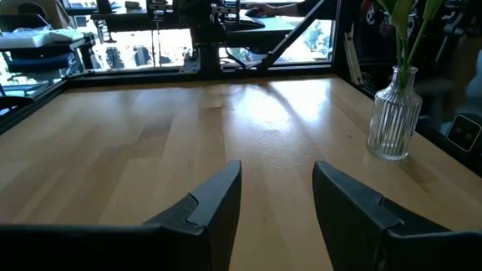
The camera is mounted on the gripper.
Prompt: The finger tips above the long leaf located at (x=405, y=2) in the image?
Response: No.

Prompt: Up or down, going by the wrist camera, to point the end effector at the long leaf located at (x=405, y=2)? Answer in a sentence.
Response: Shift up, then it points at the long leaf located at (x=405, y=2).

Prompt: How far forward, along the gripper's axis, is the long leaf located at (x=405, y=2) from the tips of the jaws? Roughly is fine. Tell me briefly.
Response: 176 mm.

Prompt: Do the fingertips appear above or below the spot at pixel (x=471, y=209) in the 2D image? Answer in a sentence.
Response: The fingertips appear above the spot at pixel (x=471, y=209) in the 2D image.

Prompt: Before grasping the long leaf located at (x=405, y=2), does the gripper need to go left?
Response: No.

